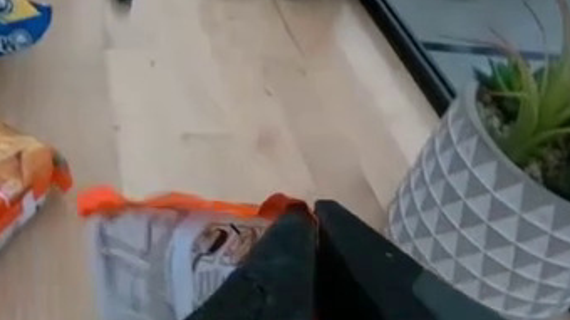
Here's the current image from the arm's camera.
1. Next: depth of the spot at x=554, y=22 minus depth of the spot at x=198, y=56. Answer in cm. Digits only.
249.5
2. Estimate the distance from the camera to the spot at x=362, y=268. Answer in cm. Digits only.
7.6
3. How far from the camera would you say the spot at x=393, y=203 is (cm)? Digits only.
38.3
